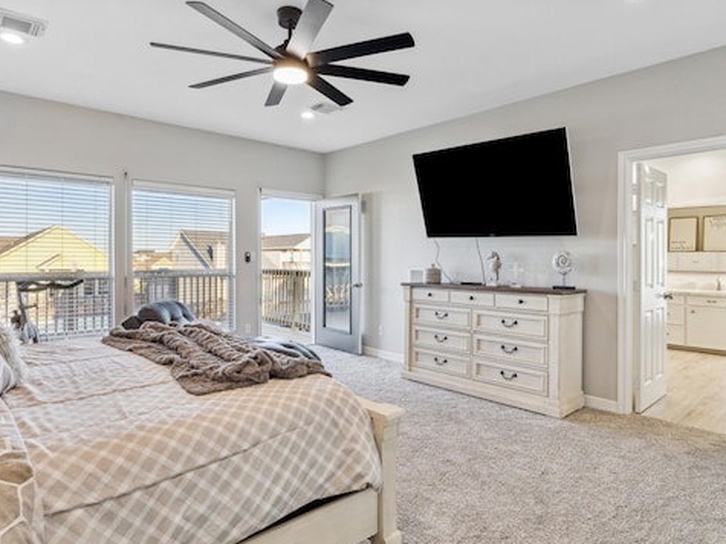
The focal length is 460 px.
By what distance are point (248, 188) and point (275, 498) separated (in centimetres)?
446

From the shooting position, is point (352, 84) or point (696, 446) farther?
point (352, 84)

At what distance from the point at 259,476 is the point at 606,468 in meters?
2.25

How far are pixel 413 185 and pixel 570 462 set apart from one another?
330 centimetres

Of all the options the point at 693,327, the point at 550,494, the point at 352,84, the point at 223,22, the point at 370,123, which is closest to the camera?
the point at 223,22

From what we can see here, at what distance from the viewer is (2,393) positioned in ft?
5.53

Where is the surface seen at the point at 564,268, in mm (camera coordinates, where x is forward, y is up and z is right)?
(3996, 38, 1706)

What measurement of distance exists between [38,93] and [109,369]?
10.3ft

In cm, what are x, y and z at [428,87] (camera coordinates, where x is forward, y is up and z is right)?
(392, 157, 55)

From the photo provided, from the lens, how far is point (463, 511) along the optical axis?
91.4 inches

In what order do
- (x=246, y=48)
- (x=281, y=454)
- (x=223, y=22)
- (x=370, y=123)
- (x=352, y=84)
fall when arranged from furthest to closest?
1. (x=370, y=123)
2. (x=352, y=84)
3. (x=246, y=48)
4. (x=223, y=22)
5. (x=281, y=454)

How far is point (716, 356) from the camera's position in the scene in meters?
5.88

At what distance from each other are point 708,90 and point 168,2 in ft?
11.8

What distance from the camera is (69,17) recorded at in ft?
8.71

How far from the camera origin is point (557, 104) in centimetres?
407

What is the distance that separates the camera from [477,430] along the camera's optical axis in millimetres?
3373

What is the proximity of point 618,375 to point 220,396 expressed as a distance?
333 cm

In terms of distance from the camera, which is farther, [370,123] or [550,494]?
[370,123]

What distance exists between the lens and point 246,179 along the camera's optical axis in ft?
18.0

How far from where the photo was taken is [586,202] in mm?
3952

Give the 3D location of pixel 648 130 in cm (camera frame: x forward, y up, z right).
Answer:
(357, 108, 217)

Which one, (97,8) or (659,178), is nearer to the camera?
(97,8)

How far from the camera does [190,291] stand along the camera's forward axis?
5.14 meters
